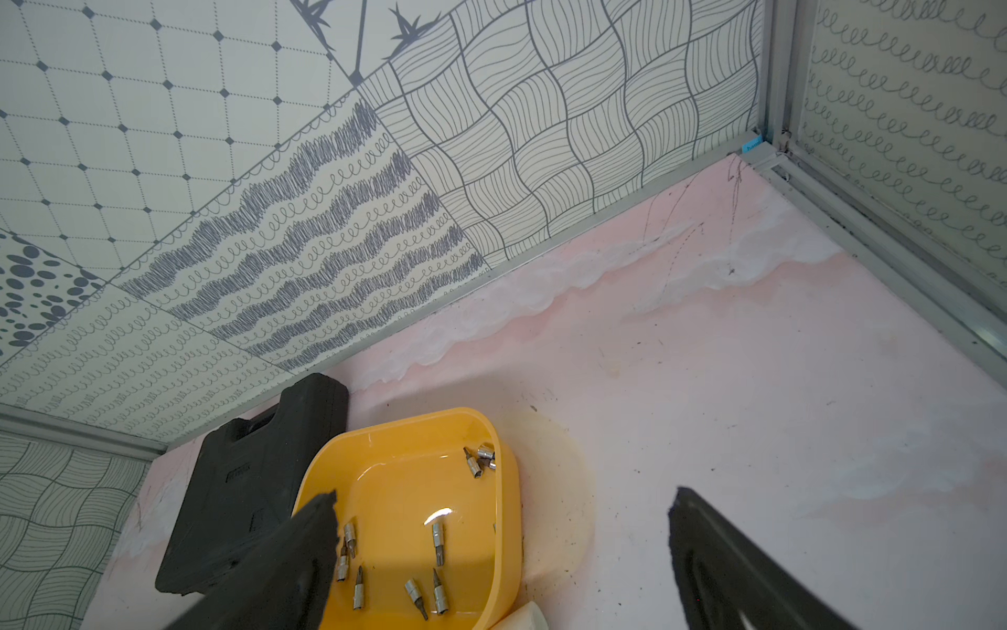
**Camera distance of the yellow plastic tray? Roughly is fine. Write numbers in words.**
forty centimetres

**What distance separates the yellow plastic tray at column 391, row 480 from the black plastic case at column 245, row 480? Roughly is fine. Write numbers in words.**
nineteen centimetres

